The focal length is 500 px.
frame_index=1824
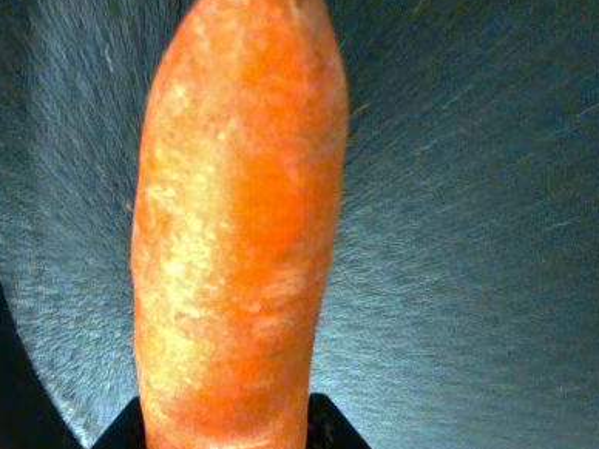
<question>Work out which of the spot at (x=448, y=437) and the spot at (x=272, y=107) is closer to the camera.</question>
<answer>spot at (x=272, y=107)</answer>
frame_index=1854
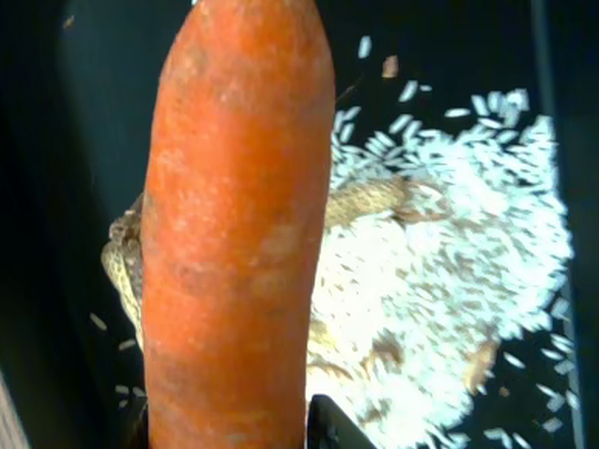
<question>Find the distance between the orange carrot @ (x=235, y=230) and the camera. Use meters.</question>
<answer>0.068</answer>
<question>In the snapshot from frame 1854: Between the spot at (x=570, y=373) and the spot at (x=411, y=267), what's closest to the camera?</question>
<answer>spot at (x=411, y=267)</answer>
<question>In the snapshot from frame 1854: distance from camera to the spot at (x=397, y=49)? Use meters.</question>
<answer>0.162</answer>
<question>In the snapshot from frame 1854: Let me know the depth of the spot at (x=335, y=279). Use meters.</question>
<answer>0.162</answer>
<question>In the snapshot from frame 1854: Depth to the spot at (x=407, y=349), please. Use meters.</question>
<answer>0.172</answer>
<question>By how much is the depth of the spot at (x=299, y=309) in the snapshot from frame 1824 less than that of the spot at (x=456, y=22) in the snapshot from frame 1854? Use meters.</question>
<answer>0.094</answer>
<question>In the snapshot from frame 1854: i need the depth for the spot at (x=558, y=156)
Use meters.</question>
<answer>0.176</answer>
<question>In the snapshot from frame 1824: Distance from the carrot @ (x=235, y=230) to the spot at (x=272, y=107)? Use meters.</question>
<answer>0.016</answer>
